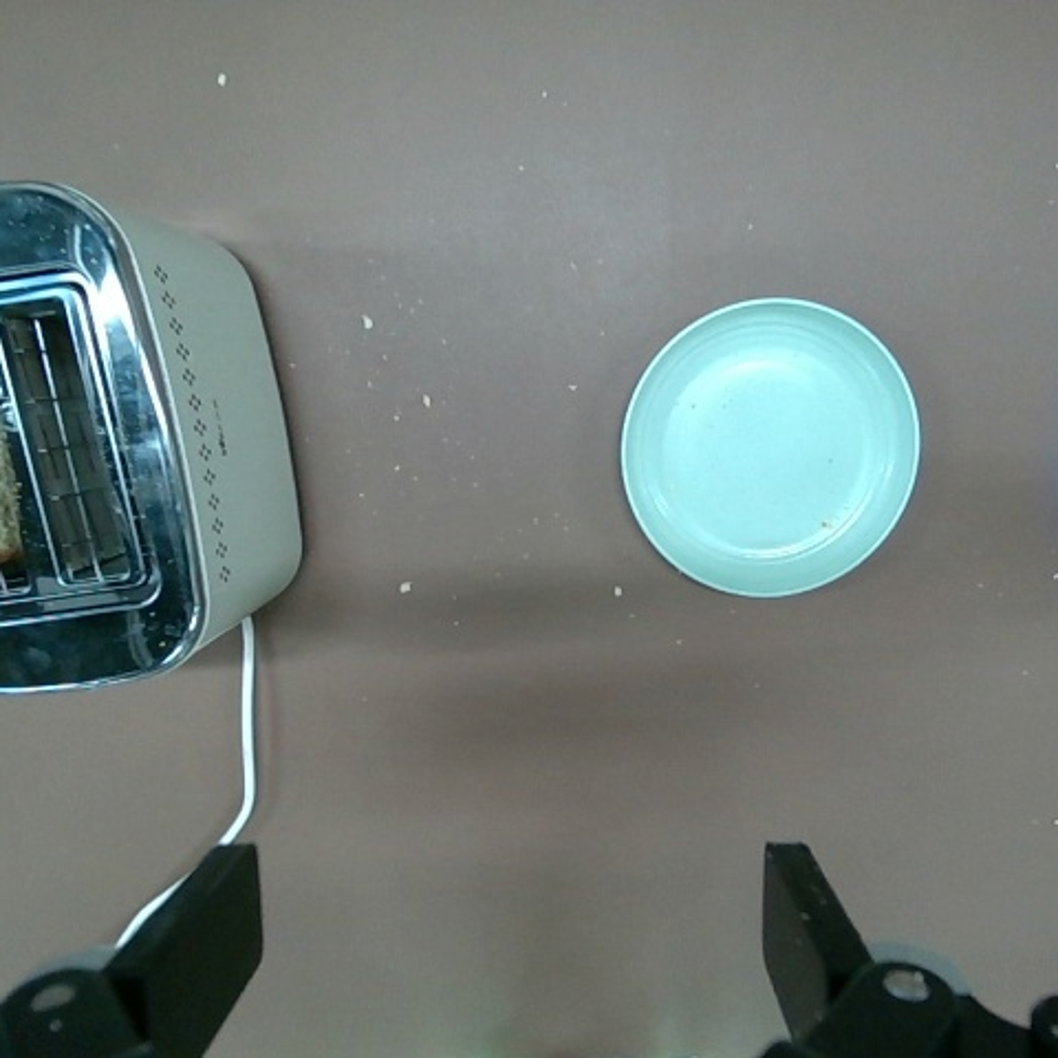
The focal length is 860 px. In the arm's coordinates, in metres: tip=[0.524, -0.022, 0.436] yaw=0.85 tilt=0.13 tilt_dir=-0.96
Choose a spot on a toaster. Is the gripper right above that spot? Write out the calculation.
Toaster: at (109, 329)
Spot straight below the gripper: (573, 495)
Gap right in the image ≈ -0.213 m
Gap up in the image ≈ 0.111 m
Image right, in the arm's axes = (cos(yaw), sin(yaw)) = (cos(0.85), sin(0.85)) = (0.660, 0.751)
Image up, in the arm's axes = (-sin(yaw), cos(yaw)) = (-0.751, 0.660)
Move = gap right · image right + gap up · image up = -0.213 · (0.660, 0.751) + 0.111 · (-0.751, 0.660) = (-0.224, -0.087) m
New position = tip + move = (0.524, -0.022) + (-0.224, -0.087) = (0.300, -0.109) m
Distance to move = √((-0.224)² + (-0.087)²) = 0.240 m
Lined up (within 0.02 m)? 0.240 ≥ 0.02, so no
